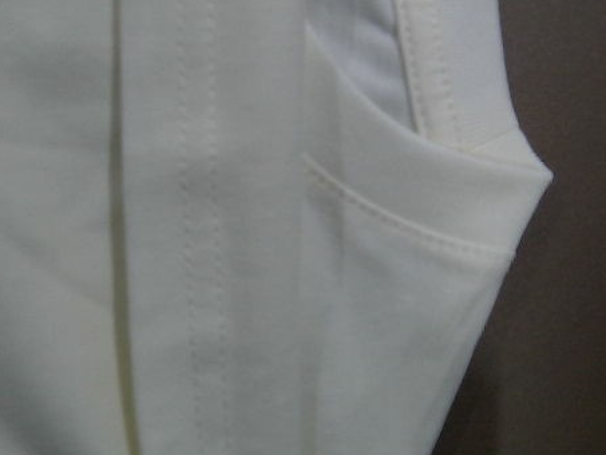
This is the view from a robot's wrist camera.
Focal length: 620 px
The z-distance from the camera to the spot at (150,244) is 14.0 cm.
From the lens, the spot at (569,2) is about 16.1 cm away.
The spot at (432,75) has a depth from the camera of 15.3 cm.
Of the spot at (62,400) and the spot at (505,145), the camera is closer to the spot at (62,400).
